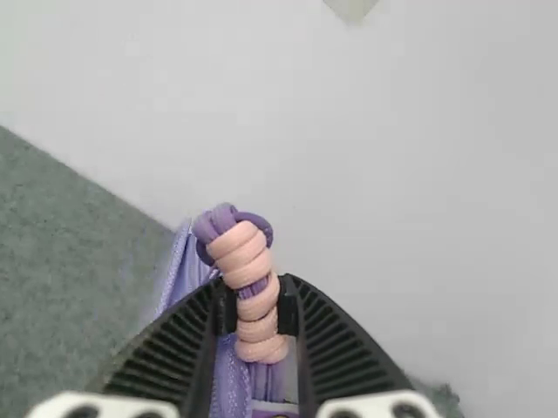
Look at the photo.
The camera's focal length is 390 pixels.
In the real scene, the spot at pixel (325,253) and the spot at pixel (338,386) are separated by 0.49 metres, point to point.
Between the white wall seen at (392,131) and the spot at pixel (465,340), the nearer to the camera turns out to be the white wall seen at (392,131).
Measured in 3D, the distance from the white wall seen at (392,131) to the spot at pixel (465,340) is 0.36 metres.
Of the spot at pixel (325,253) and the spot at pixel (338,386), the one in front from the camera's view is the spot at pixel (338,386).
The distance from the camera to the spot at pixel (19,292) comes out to 0.38 metres.
